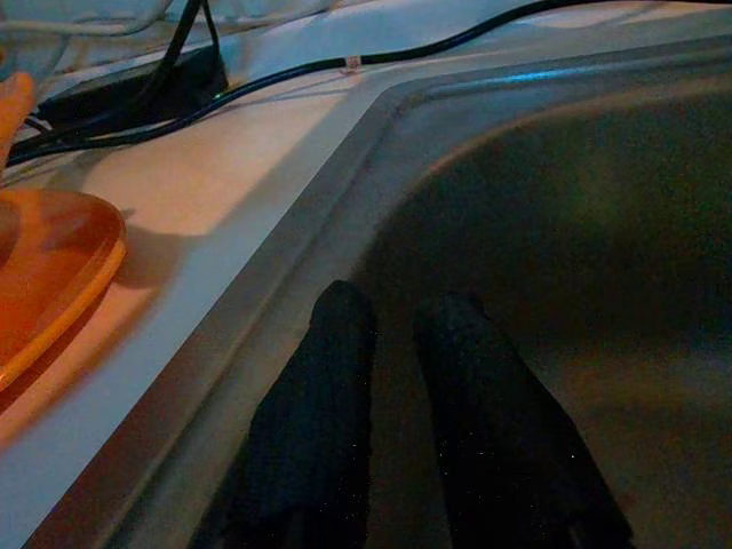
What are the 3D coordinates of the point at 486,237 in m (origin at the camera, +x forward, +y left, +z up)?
(0.200, -0.053, 0.015)

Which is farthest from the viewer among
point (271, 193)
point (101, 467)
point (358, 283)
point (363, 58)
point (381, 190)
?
point (363, 58)

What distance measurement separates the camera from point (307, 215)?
0.161 m

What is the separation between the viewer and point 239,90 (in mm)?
306

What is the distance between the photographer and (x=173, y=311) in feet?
0.458

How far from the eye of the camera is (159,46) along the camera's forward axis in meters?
0.352

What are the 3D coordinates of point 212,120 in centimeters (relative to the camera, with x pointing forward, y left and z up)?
(30.0, 10.2, 9.9)

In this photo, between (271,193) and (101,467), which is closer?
(101,467)

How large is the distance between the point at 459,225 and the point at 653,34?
0.158 meters

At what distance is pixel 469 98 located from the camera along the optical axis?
0.218 m

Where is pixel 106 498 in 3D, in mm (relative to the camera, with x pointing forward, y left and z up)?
(87, 50, -44)

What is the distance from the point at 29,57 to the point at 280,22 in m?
0.250

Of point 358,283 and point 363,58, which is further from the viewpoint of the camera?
point 363,58

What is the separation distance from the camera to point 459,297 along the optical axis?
93 mm

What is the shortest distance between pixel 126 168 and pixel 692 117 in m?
0.286

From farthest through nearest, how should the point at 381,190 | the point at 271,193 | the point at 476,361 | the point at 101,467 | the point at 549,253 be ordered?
the point at 549,253 > the point at 271,193 > the point at 381,190 > the point at 101,467 > the point at 476,361

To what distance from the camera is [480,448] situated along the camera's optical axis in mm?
63

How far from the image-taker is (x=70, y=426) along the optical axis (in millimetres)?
112

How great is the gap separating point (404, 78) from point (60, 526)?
260 millimetres

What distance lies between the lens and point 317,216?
15.9 centimetres

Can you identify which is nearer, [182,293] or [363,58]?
[182,293]

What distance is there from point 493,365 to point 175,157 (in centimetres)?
24.4

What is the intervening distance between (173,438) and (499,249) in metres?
0.157
